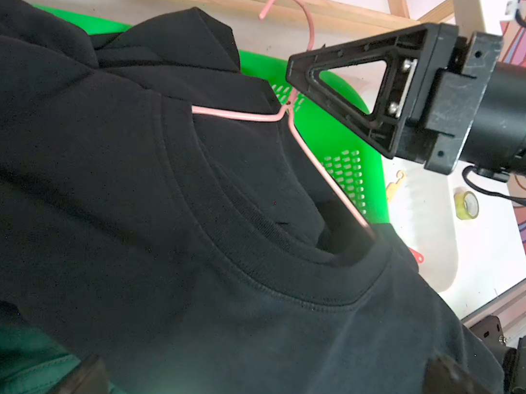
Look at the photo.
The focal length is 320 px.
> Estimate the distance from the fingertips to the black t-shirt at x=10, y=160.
5.6 inches.
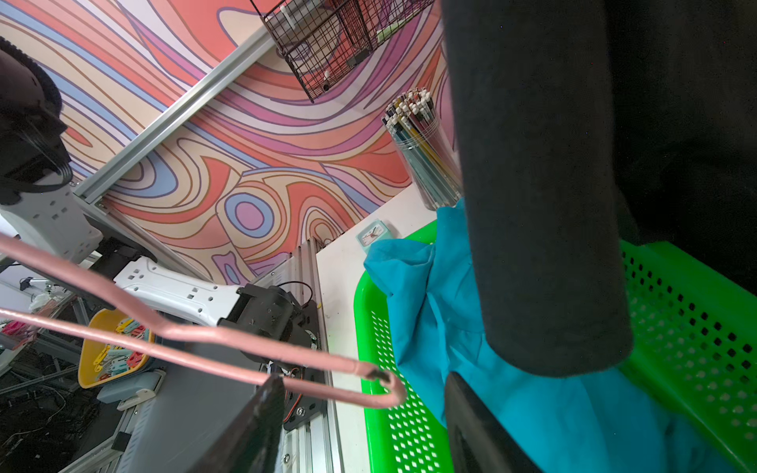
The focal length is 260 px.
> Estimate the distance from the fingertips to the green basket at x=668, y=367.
10.7 inches.
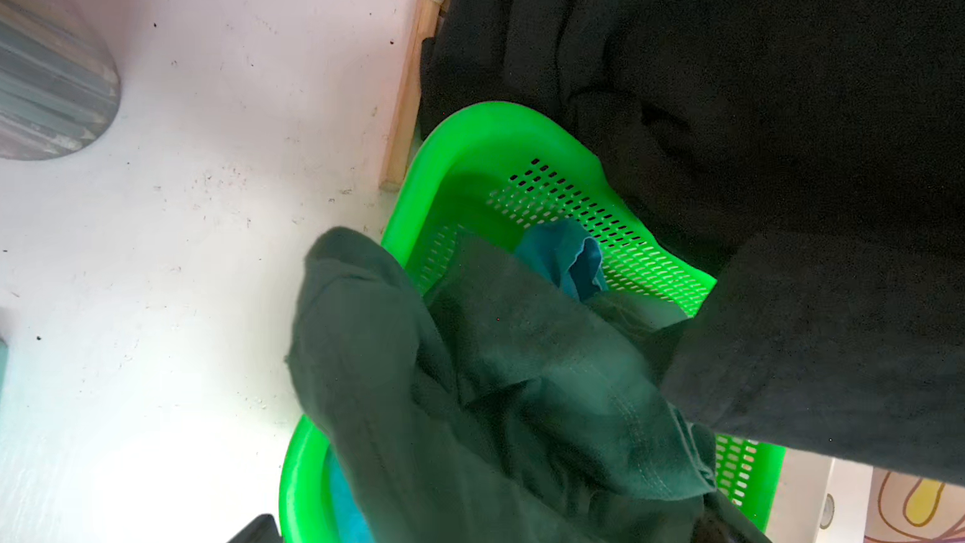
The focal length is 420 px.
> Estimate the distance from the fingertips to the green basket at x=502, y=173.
8.8 inches.
